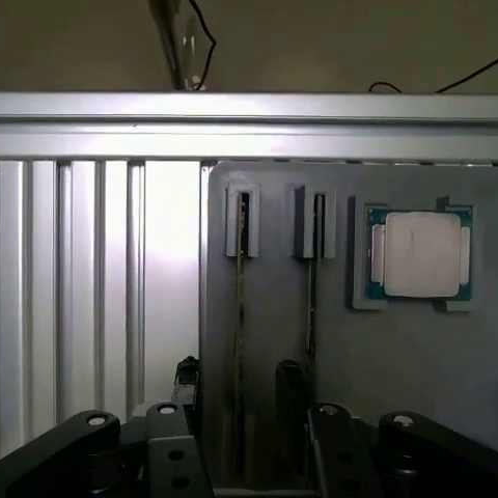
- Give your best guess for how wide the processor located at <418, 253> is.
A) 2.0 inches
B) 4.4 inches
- A)
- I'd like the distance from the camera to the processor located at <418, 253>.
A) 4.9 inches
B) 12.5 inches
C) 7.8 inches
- C)
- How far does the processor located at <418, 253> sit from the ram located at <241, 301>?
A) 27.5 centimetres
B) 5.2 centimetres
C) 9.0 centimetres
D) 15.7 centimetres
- C)
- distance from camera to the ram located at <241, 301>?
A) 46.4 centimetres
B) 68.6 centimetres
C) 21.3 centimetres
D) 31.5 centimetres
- C)
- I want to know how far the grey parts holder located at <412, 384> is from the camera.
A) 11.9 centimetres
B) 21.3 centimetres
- B)
